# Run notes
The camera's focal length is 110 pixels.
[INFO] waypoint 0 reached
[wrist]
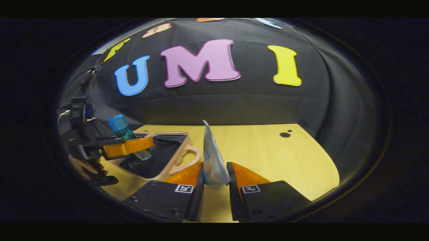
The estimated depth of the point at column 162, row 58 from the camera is 40.7 cm.
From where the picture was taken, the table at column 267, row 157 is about 34.5 cm away.
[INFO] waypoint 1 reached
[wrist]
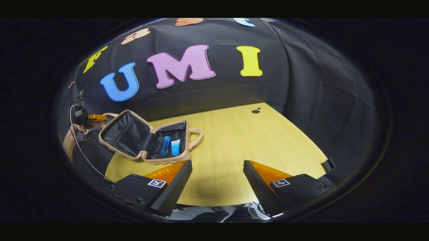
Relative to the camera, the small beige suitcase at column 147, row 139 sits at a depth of 48.6 cm.
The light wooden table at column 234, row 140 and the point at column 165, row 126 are 40.0 cm apart.
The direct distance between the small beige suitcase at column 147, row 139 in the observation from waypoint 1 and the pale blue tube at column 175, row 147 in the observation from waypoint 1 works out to 17.4 cm.
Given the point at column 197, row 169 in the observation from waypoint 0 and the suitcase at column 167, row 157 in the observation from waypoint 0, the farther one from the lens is the suitcase at column 167, row 157 in the observation from waypoint 0.
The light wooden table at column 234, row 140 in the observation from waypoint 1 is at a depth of 50.6 cm.
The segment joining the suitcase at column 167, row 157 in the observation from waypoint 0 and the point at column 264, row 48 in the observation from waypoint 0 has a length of 68.9 cm.
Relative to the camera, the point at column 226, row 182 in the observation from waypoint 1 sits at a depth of 32.3 cm.
